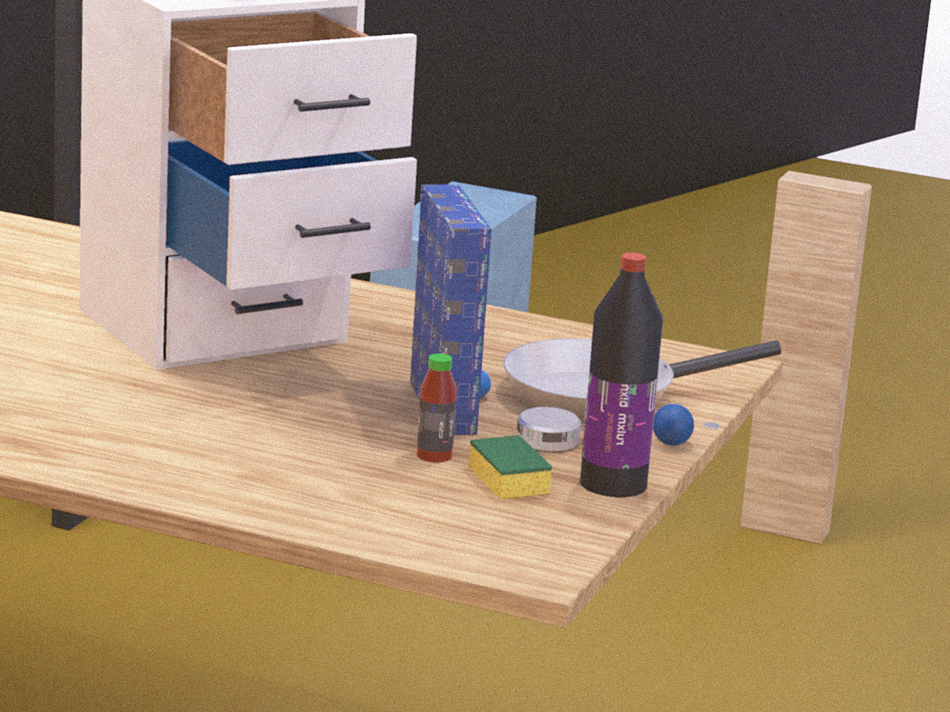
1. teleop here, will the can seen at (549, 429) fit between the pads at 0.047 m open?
no
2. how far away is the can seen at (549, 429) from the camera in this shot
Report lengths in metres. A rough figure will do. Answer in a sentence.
In this image, the depth of the can seen at (549, 429) is roughly 3.4 m.
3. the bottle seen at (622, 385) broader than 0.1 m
no
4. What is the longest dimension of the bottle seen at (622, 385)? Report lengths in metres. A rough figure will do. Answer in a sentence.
Measured along its longest side, the bottle seen at (622, 385) is about 0.3 m.
